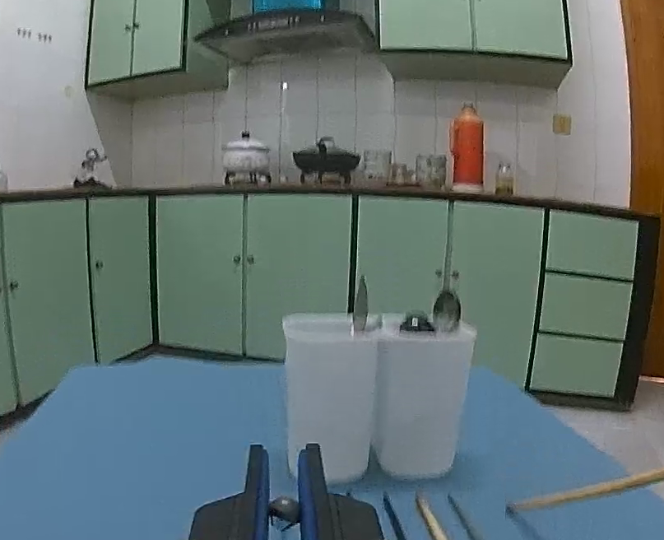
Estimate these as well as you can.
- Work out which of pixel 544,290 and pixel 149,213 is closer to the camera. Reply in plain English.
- Out of pixel 544,290 and pixel 149,213, closest to the camera is pixel 544,290.
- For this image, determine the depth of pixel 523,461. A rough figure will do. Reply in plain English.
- Pixel 523,461 appears at a camera distance of 0.4 m.
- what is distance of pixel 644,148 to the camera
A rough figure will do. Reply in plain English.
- Pixel 644,148 is at a depth of 2.0 m.
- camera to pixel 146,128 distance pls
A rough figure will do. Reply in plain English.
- Seen from the camera, pixel 146,128 lies at a depth of 2.7 m.
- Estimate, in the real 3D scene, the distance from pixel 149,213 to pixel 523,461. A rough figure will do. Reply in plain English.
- The vector from pixel 149,213 to pixel 523,461 has a length of 2.1 m.
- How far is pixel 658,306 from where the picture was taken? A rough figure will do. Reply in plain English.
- The camera depth at pixel 658,306 is 2.1 m.
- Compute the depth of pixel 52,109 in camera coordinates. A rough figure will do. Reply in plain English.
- Measured from the camera, pixel 52,109 is 2.1 m away.
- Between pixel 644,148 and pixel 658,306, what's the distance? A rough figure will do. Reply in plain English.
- The actual distance between pixel 644,148 and pixel 658,306 is close to 0.8 m.
